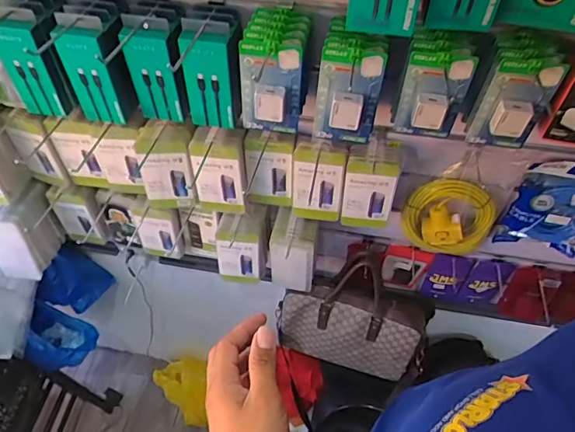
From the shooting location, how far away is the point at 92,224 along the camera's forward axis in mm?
1051

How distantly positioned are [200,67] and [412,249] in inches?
23.33

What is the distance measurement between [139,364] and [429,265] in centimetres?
135.6

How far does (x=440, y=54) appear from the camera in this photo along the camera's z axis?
0.587 metres

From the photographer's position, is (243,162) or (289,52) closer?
(289,52)

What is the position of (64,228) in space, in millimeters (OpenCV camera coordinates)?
(-519, 28, 1081)

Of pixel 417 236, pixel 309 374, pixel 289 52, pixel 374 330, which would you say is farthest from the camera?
pixel 309 374

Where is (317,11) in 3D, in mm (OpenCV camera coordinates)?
(44, -298, 677)

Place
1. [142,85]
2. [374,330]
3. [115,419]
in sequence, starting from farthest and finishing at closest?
[115,419] → [374,330] → [142,85]

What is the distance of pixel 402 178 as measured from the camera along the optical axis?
2.845 feet

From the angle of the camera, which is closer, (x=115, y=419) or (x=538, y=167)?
(x=538, y=167)

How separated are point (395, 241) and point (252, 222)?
1.062ft

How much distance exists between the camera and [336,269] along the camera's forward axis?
1163 millimetres

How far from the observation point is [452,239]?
0.919 m

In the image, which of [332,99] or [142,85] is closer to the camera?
[332,99]

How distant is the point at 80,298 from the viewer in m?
1.344

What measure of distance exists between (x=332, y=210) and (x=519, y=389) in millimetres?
635

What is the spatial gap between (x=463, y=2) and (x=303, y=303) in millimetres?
756

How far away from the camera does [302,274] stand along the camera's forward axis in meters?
0.994

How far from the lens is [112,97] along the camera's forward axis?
2.352 feet

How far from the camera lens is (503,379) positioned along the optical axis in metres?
0.282

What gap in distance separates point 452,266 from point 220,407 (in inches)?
30.05

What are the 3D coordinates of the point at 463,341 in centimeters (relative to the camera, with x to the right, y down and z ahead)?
(48.1, 34.3, 127.0)
